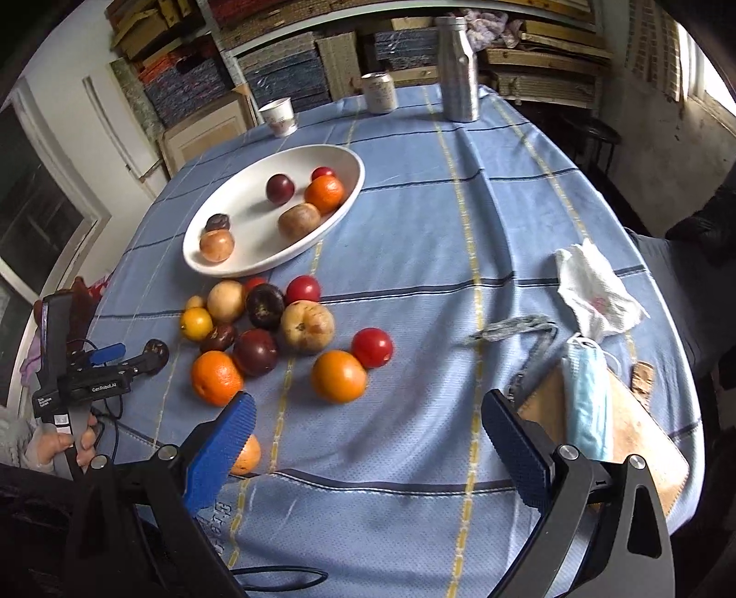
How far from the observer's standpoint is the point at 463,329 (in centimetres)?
20.9

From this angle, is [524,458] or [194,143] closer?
[524,458]

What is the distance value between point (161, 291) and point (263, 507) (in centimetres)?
33.8

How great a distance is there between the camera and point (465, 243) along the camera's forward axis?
0.256 m

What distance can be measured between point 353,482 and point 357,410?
0.055 metres

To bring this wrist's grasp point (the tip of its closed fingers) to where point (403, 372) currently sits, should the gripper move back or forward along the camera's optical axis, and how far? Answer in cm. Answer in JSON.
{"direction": "forward", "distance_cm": 7.8}

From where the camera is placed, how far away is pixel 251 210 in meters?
0.357

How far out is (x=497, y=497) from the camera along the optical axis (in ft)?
0.463

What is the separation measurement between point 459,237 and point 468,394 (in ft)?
0.505

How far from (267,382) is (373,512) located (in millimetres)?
136

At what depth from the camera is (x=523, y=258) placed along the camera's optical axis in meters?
0.235

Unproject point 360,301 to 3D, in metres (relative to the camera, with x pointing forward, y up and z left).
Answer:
(0.248, 0.010, 0.008)

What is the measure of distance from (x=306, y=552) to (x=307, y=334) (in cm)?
16.7

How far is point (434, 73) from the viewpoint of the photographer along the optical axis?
3.141 feet

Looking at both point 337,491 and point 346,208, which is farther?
point 346,208

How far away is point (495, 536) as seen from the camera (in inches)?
4.98

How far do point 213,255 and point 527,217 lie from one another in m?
0.353

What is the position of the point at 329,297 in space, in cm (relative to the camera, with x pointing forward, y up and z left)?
(25.9, 1.4, 3.8)

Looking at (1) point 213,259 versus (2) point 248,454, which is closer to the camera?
(2) point 248,454

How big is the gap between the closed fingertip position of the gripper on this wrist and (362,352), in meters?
0.071

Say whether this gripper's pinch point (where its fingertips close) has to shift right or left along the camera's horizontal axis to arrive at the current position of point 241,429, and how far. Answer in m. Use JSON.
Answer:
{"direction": "left", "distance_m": 0.050}

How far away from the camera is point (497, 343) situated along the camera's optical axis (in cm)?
19.3

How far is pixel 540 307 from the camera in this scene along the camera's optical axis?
0.208 meters

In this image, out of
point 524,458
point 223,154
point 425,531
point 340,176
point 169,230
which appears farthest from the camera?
point 223,154

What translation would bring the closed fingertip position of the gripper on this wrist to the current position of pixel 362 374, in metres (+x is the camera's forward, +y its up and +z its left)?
(0.060, -0.005, 0.006)

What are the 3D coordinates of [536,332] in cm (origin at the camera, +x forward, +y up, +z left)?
(19.7, -1.5, -13.1)

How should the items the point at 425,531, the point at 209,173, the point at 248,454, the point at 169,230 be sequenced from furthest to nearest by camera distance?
the point at 209,173 → the point at 169,230 → the point at 248,454 → the point at 425,531
